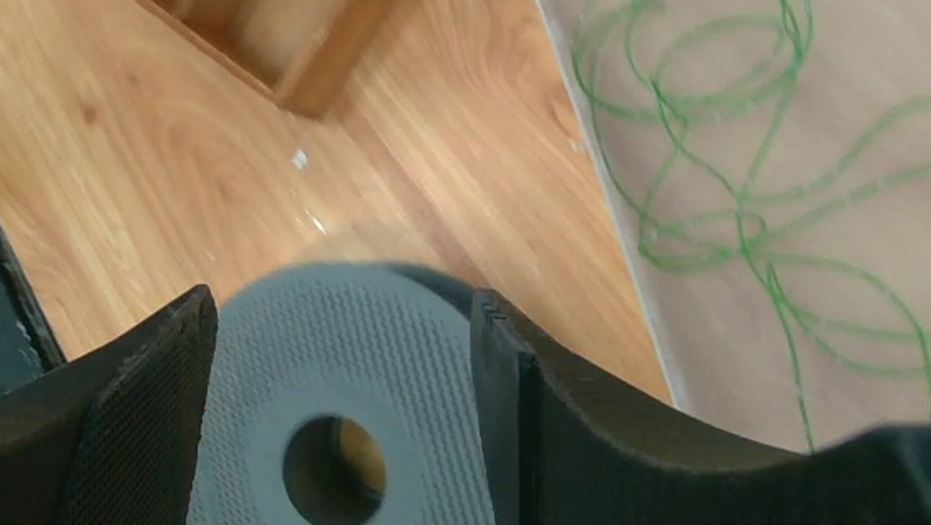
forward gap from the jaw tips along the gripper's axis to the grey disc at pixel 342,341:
0.091m.
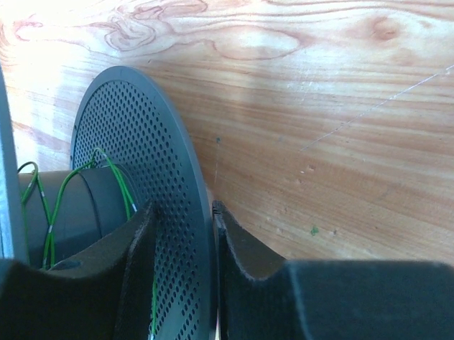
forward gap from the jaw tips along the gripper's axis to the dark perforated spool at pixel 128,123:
0.048m.
